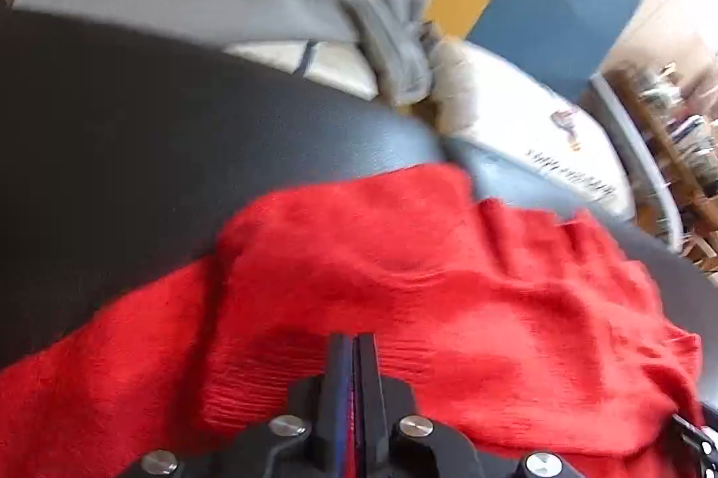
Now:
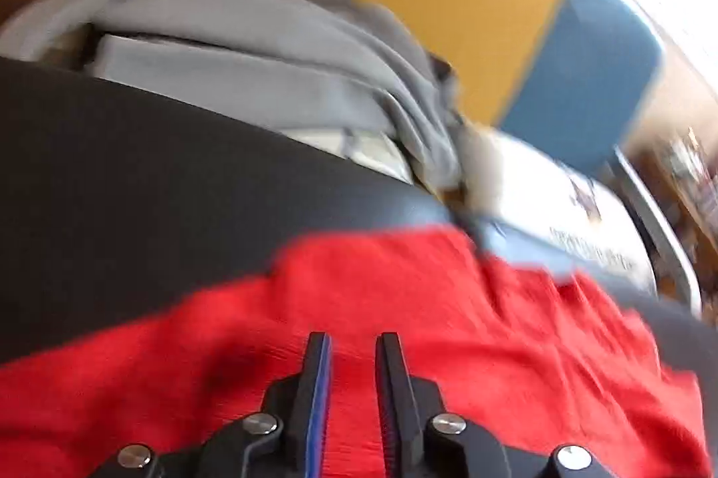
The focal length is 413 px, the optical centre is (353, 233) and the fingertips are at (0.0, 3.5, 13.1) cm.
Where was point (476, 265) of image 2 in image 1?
[472, 206]
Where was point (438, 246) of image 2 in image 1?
[432, 186]
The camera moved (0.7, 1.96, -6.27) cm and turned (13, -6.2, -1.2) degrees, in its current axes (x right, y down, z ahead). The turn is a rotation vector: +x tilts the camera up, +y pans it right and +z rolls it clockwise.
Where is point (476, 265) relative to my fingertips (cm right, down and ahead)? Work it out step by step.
In image 1: (472, 206)
Lens distortion: small
Without the rotation = (472, 206) rotated by (-13, 6.2, 1.2) degrees = (524, 304)
Parallax in x = 524 - 476 = 48 px
Pixels from centre = 524 - 353 = 171 px
Depth = (focal length · move right - pixels from centre · move ahead) / parallax = (413 · 0.7 - 171 · (-6.27)) / 48 = (289.1 - (-1072.17)) / 48 = 1361.27 / 48 = 28.4 cm
Right of the camera ≈ 8.7 cm
Down from the camera ≈ 2.3 cm
Offset = (right, down, depth) - fingertips = (8.7, 2.3, 28.4) - (0.0, 3.5, 13.1) = (8.7, -1.2, 15.3) cm
If I closed now, would that point be between the fingertips? no
